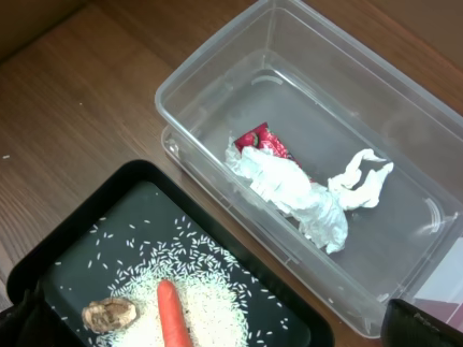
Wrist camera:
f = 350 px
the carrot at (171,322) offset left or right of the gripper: left: 1.7 inches
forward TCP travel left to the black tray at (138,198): 10.9 inches
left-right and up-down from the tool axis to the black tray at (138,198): left: 3.5 inches, down: 4.1 inches
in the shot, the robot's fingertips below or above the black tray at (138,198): below
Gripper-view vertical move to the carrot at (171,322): down
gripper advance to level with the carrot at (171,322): 6.8 inches
